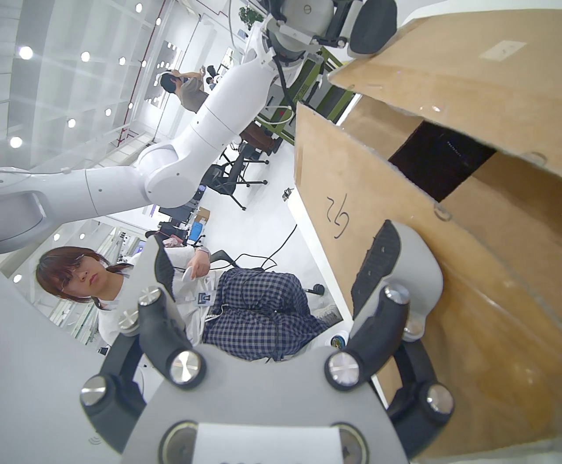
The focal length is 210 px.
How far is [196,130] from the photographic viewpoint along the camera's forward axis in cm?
38.8

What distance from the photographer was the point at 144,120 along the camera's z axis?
18.118 feet

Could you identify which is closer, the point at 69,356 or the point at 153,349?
the point at 153,349

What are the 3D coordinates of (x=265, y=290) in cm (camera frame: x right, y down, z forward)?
(-4.0, 25.8, 81.2)

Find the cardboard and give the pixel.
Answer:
(483, 281)

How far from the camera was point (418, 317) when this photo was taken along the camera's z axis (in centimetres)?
7.5

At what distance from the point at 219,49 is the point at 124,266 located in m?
5.933

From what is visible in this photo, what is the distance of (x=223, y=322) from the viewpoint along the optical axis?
2.720ft

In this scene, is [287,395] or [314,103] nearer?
[287,395]

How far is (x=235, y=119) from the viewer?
0.379 meters

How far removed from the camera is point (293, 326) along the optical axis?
74.8 cm

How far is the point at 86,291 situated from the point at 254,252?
59.52 inches

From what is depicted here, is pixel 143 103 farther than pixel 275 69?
Yes

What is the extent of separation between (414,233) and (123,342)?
0.397 ft

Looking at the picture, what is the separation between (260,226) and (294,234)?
67.9 centimetres

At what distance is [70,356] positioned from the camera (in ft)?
0.813

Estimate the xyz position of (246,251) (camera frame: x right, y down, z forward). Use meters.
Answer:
(-0.318, 0.299, 2.324)

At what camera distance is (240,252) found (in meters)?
2.430
